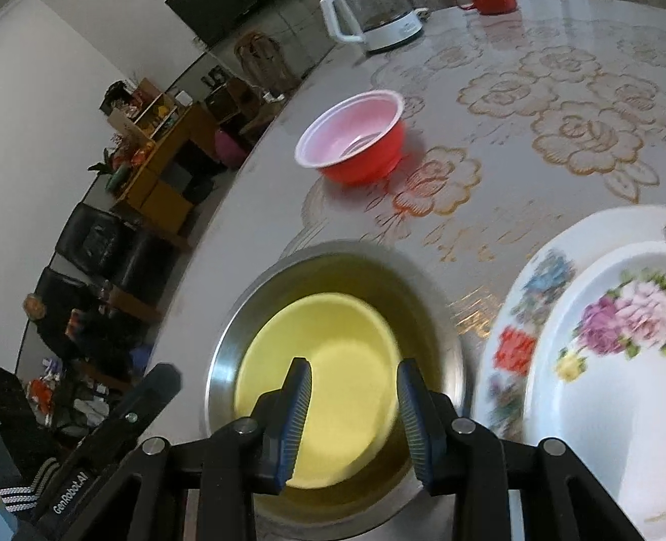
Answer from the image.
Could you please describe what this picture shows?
A black gripper is held over a table with a floral covering, where bowls and flowered plates are set out, with a kettle and a furnished room in the background.
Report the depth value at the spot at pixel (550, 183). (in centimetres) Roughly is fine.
18 centimeters
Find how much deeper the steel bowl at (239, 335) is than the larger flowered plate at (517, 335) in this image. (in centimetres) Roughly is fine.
9 centimeters
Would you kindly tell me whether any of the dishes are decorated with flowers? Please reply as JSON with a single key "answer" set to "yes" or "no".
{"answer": "yes"}
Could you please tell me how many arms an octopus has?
An octopus has eight arms.
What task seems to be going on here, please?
Sorting or stacking dishes
